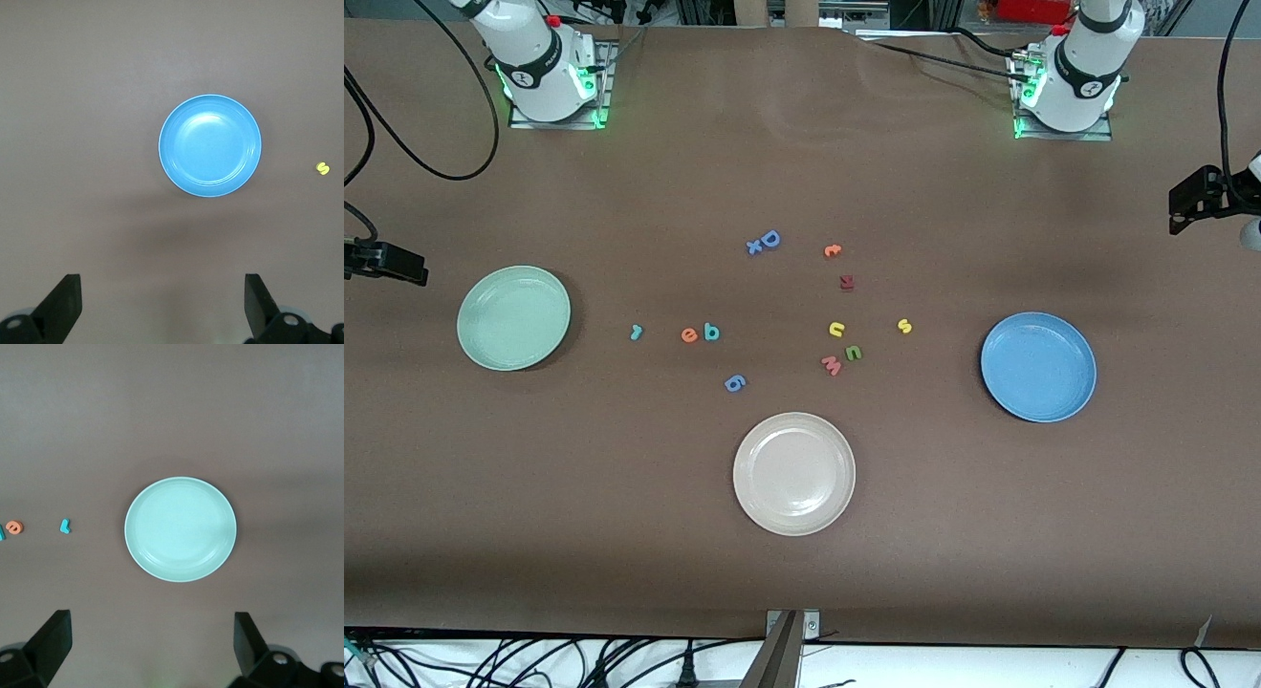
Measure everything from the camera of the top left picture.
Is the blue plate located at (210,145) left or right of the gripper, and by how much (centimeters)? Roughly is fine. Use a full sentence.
Taken left-right from the claw, the blue plate located at (210,145) is located 7 centimetres right.
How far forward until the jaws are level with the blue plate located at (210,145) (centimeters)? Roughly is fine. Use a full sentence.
The forward offset of the blue plate located at (210,145) from the gripper's fingertips along the approach axis is 40 centimetres.
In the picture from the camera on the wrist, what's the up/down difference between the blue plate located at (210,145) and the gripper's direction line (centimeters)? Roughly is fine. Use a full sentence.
To line the gripper up with the blue plate located at (210,145) in its own frame, it must move 9 centimetres up.
